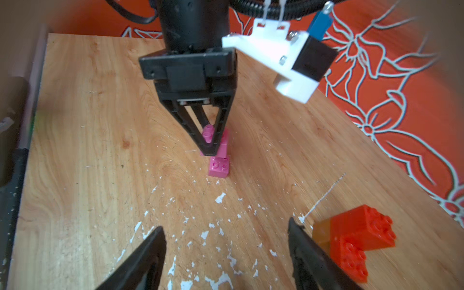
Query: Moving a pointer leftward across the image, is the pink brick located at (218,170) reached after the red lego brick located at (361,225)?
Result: yes
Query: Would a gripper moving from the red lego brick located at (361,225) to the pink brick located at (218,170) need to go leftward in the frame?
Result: yes
